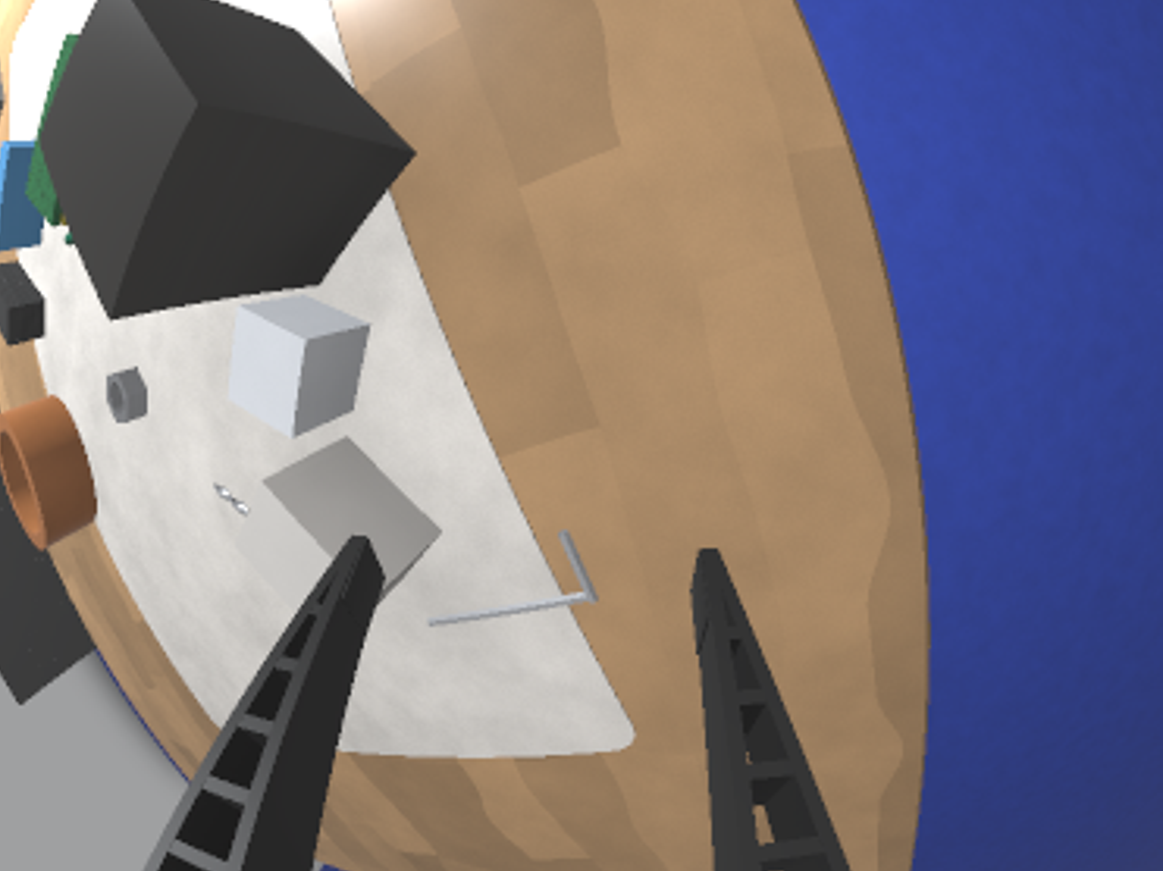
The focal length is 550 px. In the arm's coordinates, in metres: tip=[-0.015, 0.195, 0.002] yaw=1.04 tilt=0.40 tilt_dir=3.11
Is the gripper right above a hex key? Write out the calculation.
Hex key: at (534, 606)
Where the gripper would land: (570, 505)
Error right in the image ≈ -0.013 m
Error up in the image ≈ -0.039 m
Image right, in the arm's axes = (cos(yaw), sin(yaw)) = (cos(1.04), sin(1.04)) = (0.506, 0.862)
Image up, in the arm's axes = (-sin(yaw), cos(yaw)) = (-0.862, 0.506)
Move = error right * image right + error up * image up = -0.013 * (0.506, 0.862) + (-0.039) * (-0.862, 0.506) = (0.027, -0.031) m
Goal = tip + move = (-0.015, 0.195) + (0.027, -0.031) = (0.012, 0.164) m
Distance to move = sqrt(0.027^2 + (-0.031)^2) = 0.041 m
Lined up (within 0.02 m)? 0.041 >= 0.02, so no
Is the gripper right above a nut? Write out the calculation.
Nut: at (133, 396)
Where the gripper would land: (570, 505)
Error right in the image ≈ -0.230 m
Error up in the image ≈ 0.028 m
Image right, in the arm's axes = (cos(yaw), sin(yaw)) = (cos(1.04), sin(1.04)) = (0.506, 0.862)
Image up, in the arm's axes = (-sin(yaw), cos(yaw)) = (-0.862, 0.506)
Move = error right * image right + error up * image up = -0.230 * (0.506, 0.862) + 0.028 * (-0.862, 0.506) = (-0.141, -0.184) m
Goal = tip + move = (-0.015, 0.195) + (-0.141, -0.184) = (-0.156, 0.011) m
Distance to move = sqrt((-0.141)^2 + (-0.184)^2) = 0.232 m
Lined up (within 0.02 m)? 0.232 >= 0.02, so no
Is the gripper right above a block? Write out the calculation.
Block: at (327, 515)
Where the gripper would land: (570, 505)
Error right in the image ≈ -0.070 m
Error up in the image ≈ 0.003 m
Image right, in the arm's axes = (cos(yaw), sin(yaw)) = (cos(1.04), sin(1.04)) = (0.506, 0.862)
Image up, in the arm's axes = (-sin(yaw), cos(yaw)) = (-0.862, 0.506)
Move = error right * image right + error up * image up = -0.070 * (0.506, 0.862) + 0.003 * (-0.862, 0.506) = (-0.038, -0.059) m
Goal = tip + move = (-0.015, 0.195) + (-0.038, -0.059) = (-0.053, 0.136) m
Distance to move = sqrt((-0.038)^2 + (-0.059)^2) = 0.070 m
Lined up (within 0.02 m)? 0.070 >= 0.02, so no
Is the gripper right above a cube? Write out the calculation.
Cube: at (296, 361)
Where the gripper would land: (570, 505)
Error right in the image ≈ -0.075 m
Error up in the image ≈ 0.050 m
Image right, in the arm's axes = (cos(yaw), sin(yaw)) = (cos(1.04), sin(1.04)) = (0.506, 0.862)
Image up, in the arm's axes = (-sin(yaw), cos(yaw)) = (-0.862, 0.506)
Move = error right * image right + error up * image up = -0.075 * (0.506, 0.862) + 0.050 * (-0.862, 0.506) = (-0.081, -0.039) m
Goal = tip + move = (-0.015, 0.195) + (-0.081, -0.039) = (-0.096, 0.156) m
Distance to move = sqrt((-0.081)^2 + (-0.039)^2) = 0.090 m
Lined up (within 0.02 m)? 0.090 >= 0.02, so no
